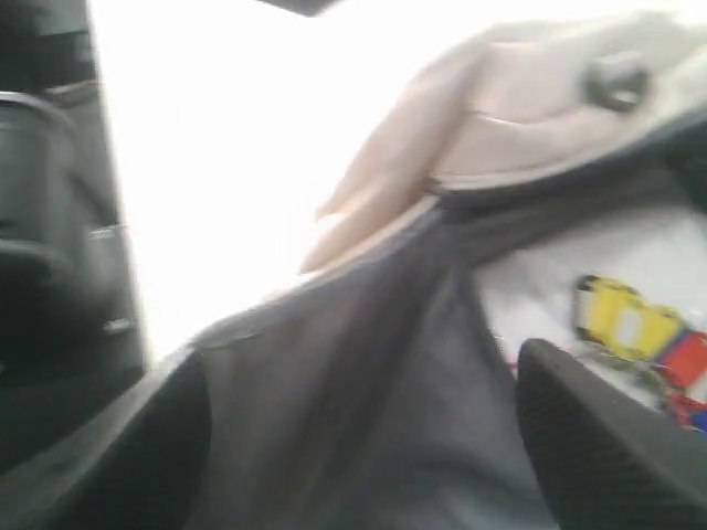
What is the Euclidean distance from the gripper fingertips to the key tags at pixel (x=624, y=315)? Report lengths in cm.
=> 29.0 cm in a straight line.
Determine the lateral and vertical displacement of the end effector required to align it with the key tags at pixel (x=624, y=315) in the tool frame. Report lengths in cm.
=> It's 17.5 cm to the right and 9.3 cm down.
